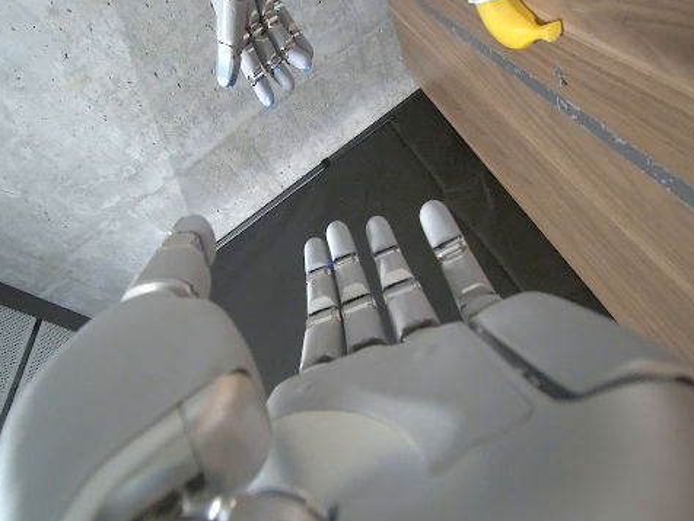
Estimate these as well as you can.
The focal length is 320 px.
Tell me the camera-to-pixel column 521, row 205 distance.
62.5 centimetres.
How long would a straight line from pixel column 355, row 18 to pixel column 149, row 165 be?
68.5 centimetres.
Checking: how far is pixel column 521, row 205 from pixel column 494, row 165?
9.0 centimetres.
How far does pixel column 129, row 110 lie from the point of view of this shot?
81.4 centimetres.
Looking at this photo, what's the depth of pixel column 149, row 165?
92.8 centimetres.
